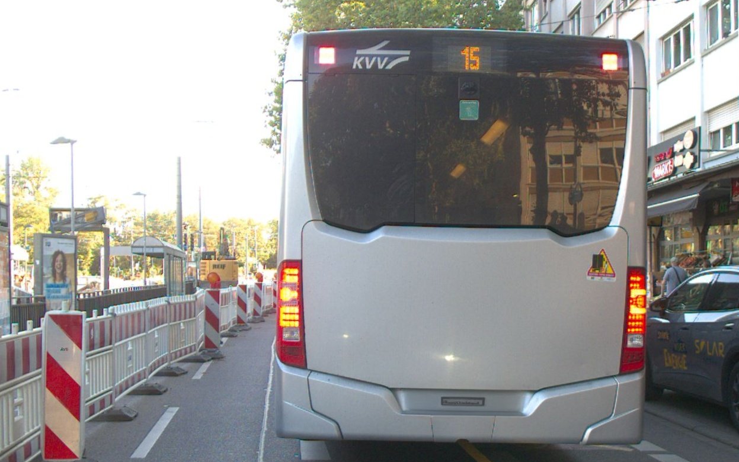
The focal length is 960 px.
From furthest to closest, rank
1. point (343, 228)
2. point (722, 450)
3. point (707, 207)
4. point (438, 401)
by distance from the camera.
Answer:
point (707, 207) > point (722, 450) > point (343, 228) > point (438, 401)

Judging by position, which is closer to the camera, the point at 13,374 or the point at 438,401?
the point at 438,401

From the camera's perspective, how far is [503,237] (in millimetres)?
6270

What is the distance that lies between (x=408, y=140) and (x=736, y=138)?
20.8 meters

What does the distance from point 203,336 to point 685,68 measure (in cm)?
1739

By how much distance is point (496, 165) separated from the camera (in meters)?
6.31

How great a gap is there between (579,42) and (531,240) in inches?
52.0

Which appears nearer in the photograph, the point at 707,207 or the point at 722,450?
the point at 722,450

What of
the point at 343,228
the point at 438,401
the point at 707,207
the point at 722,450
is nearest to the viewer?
the point at 438,401

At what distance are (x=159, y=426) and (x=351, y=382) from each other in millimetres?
3776

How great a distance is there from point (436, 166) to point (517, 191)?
1.82 ft

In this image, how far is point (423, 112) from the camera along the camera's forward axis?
6.31 meters

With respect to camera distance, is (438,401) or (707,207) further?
(707,207)

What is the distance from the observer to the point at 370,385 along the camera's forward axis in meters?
6.21

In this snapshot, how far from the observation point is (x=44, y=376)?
699 cm

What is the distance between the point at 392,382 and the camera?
6.21 m

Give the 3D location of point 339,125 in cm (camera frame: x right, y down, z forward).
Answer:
(-20, -67, 640)

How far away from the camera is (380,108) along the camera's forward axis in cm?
629

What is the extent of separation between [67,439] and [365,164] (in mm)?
2896

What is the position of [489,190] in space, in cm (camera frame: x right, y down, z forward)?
(79, -25, 628)

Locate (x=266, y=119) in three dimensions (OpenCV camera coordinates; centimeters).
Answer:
(-466, -483, 4364)

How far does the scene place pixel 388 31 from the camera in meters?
6.43

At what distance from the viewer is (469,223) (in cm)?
632
